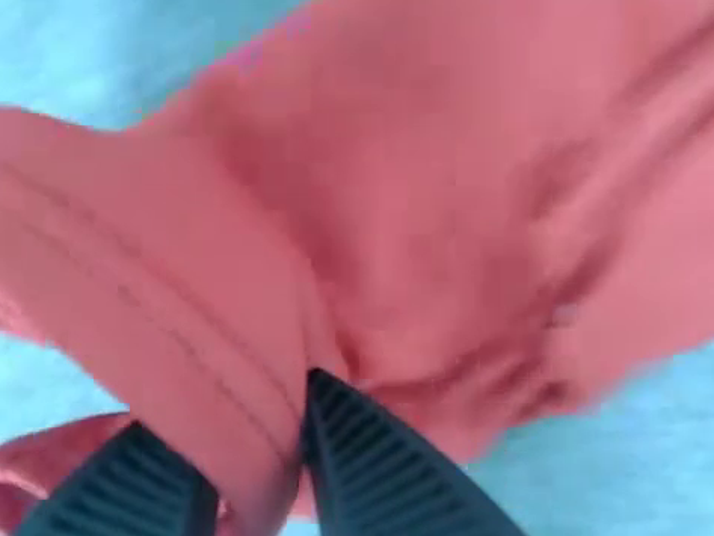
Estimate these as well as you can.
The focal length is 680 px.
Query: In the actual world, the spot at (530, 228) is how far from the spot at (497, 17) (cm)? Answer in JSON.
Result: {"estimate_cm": 5.5}
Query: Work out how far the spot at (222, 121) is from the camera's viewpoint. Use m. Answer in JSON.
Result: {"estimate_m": 0.170}
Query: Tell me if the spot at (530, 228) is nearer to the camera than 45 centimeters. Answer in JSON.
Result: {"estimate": true}
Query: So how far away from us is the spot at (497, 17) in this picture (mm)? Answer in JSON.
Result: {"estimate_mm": 174}
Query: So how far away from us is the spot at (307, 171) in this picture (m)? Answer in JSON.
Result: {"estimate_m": 0.174}
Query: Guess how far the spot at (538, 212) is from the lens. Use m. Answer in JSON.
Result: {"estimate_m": 0.183}
